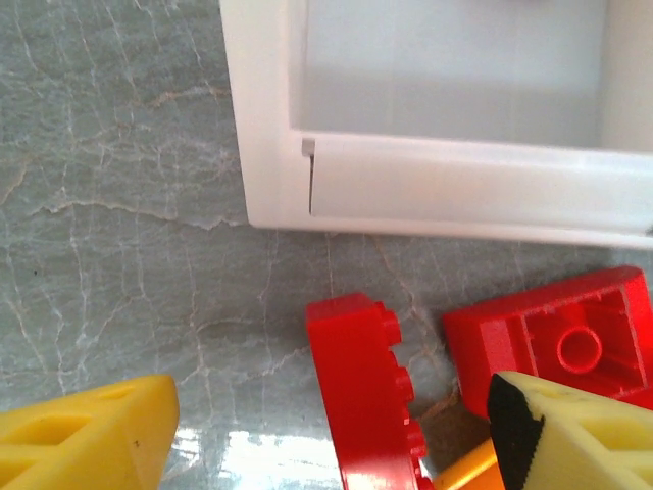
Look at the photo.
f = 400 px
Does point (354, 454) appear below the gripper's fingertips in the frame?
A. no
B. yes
B

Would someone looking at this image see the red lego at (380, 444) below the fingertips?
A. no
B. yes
B

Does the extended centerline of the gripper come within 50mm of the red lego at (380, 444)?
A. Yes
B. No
A

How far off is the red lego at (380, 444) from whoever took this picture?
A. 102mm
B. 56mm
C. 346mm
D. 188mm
A

